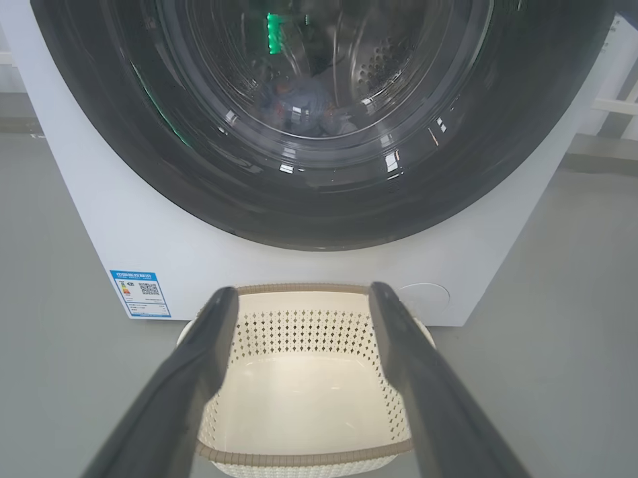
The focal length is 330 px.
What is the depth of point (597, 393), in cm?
47.5
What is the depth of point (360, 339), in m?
0.486
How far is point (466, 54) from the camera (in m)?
0.295
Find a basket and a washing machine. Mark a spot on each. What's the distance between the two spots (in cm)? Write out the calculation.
Basket: pixel (305, 422), depth: about 42.9 cm
Washing machine: pixel (335, 173), depth: about 35.4 cm
Difference across the image: about 31.5 cm
Depth difference = 42.9 - 35.4 = 7.5 cm
Distance = sqrt(difference across the image^2 + depth difference^2) = sqrt(31.5^2 + 7.5^2) = 32.4 cm
